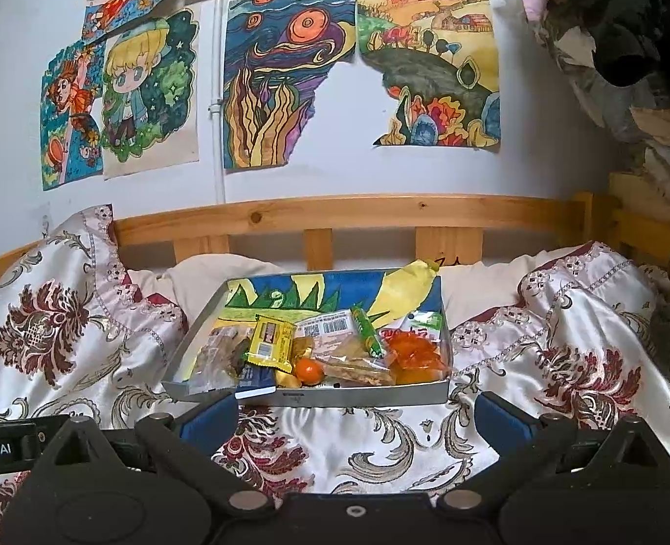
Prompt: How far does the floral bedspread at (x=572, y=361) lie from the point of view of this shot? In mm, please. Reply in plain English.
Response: 328 millimeters, roughly.

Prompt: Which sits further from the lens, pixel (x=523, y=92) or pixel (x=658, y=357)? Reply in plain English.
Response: It's pixel (x=523, y=92).

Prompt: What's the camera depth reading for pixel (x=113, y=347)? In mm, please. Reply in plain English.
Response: I'd estimate 473 millimeters.

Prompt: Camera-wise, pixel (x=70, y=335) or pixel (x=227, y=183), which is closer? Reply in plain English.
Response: Pretty sure it's pixel (x=70, y=335).

